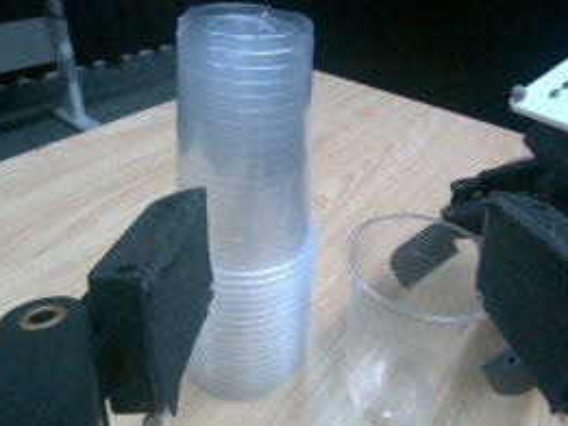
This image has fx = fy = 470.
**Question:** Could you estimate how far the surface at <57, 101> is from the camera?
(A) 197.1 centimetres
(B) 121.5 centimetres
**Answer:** (A)

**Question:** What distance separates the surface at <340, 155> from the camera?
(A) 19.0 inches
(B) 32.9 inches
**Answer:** (A)

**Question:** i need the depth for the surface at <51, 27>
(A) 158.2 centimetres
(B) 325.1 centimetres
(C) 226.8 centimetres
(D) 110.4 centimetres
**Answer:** (A)

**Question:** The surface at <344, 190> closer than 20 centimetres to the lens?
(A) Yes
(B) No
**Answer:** (B)

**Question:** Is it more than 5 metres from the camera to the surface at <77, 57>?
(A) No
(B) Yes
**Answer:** (A)

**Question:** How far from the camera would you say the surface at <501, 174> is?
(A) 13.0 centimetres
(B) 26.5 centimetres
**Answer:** (B)

